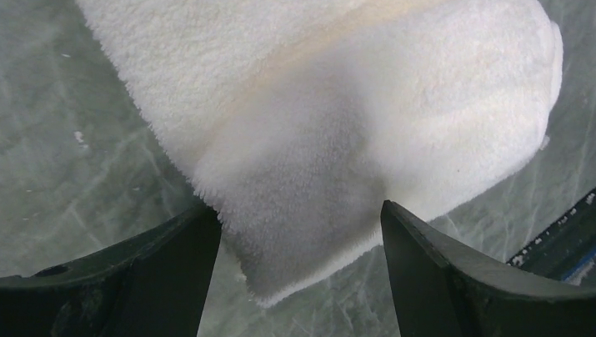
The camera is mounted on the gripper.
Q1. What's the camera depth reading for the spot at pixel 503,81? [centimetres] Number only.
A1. 14.3

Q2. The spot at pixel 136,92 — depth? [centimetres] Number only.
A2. 12.0

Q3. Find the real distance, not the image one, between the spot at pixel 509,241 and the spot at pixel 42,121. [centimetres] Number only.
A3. 27.2

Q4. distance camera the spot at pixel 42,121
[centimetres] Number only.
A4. 12.2

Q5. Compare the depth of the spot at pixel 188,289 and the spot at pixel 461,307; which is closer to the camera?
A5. spot at pixel 461,307

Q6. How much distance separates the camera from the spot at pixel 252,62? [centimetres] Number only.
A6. 12.1

